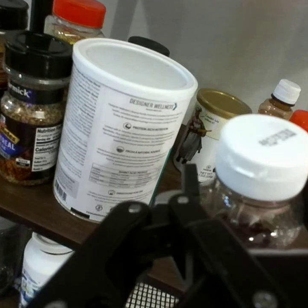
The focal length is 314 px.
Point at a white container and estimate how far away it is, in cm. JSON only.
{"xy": [123, 127], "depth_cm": 23.6}
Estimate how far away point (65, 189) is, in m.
0.28
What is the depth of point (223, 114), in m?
0.35
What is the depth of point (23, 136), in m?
0.27
